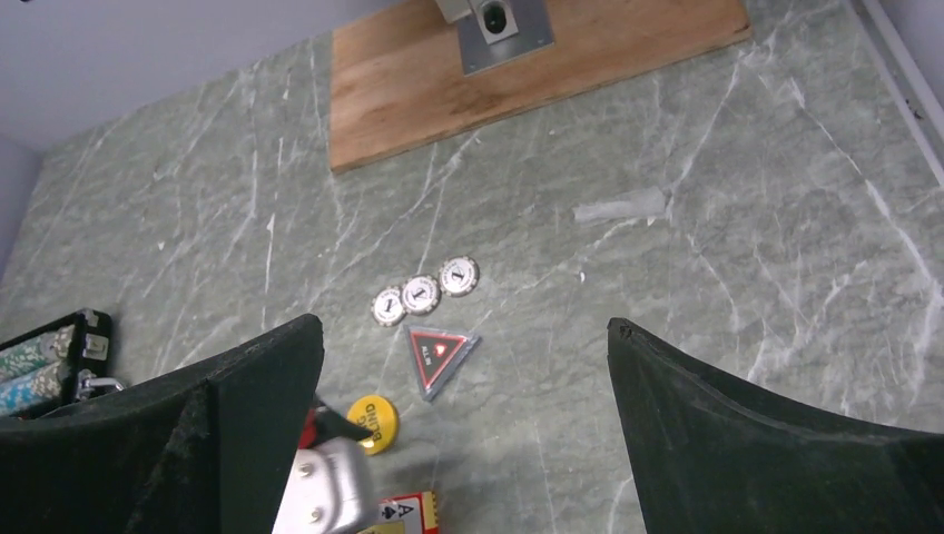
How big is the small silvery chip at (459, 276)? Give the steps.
Real size ≈ 3.9 cm
Endpoints: (439, 276), (479, 276)
Size in pixels = 479 - 439 = 40 px
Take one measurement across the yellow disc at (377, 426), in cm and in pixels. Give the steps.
Real size ≈ 5.0 cm
Endpoints: (363, 397), (388, 446)
Size in pixels = √((388 - 363)² + (446 - 397)²) = 55 px
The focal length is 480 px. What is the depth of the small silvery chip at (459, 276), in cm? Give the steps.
Distance from the camera = focal length × real size / size in pixels = 480 × 3.9 / 40 = 46.8 cm
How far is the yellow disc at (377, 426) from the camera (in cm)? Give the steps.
Distance from the camera = focal length × real size / size in pixels = 480 × 5.0 / 55 = 43.6 cm
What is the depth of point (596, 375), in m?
0.38
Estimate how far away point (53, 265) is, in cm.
68.3
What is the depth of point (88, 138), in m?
0.78
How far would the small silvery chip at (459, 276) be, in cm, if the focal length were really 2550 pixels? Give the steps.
Distance from the camera = focal length × real size / size in pixels = 2550 × 3.9 / 40 = 248.6 cm
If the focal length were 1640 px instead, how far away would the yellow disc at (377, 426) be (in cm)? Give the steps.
Distance from the camera = focal length × real size / size in pixels = 1640 × 5.0 / 55 = 149.1 cm
